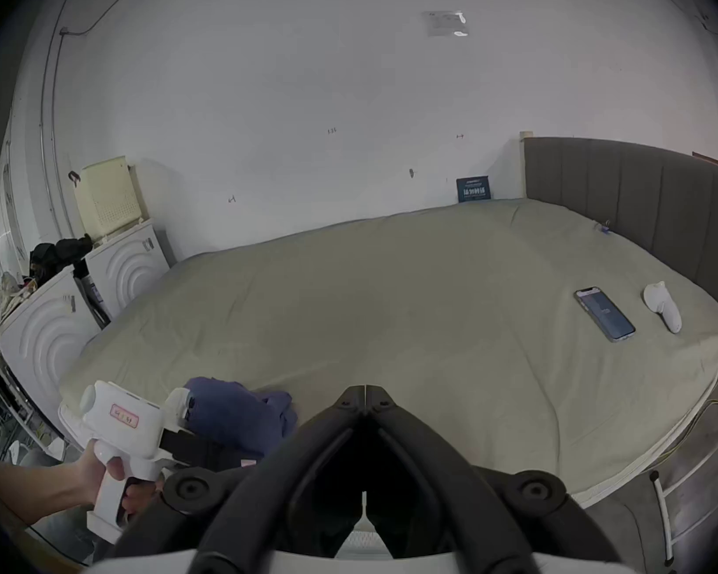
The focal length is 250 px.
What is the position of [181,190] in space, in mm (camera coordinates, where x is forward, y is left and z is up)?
(1200, 1092, 575)

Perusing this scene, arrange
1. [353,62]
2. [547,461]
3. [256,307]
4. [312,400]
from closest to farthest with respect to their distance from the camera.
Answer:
[547,461] < [312,400] < [256,307] < [353,62]

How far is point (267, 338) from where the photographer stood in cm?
48.7

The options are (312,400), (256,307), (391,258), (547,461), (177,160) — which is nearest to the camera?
(547,461)

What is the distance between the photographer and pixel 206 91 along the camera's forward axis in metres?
0.91

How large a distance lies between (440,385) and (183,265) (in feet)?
4.78

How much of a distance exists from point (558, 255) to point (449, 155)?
2.634 feet

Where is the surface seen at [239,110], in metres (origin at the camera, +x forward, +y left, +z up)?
(0.979, 0.627, 0.898)

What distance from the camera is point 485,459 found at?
211mm

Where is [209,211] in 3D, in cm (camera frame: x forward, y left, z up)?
(126.3, 88.5, 43.5)

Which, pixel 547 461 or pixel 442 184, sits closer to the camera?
pixel 547 461

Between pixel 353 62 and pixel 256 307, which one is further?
pixel 353 62

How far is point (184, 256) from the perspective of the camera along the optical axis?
142.4 centimetres

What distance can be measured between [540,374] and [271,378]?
0.42 m

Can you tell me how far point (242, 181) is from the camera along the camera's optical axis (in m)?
1.17

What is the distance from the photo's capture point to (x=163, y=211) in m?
1.27

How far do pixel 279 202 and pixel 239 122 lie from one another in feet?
1.64

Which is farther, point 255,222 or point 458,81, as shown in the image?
point 255,222

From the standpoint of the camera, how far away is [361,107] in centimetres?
97.4

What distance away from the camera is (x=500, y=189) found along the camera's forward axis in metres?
1.11

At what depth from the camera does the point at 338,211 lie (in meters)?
1.23

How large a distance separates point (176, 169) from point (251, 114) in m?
0.59

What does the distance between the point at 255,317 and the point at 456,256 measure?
53.1 centimetres
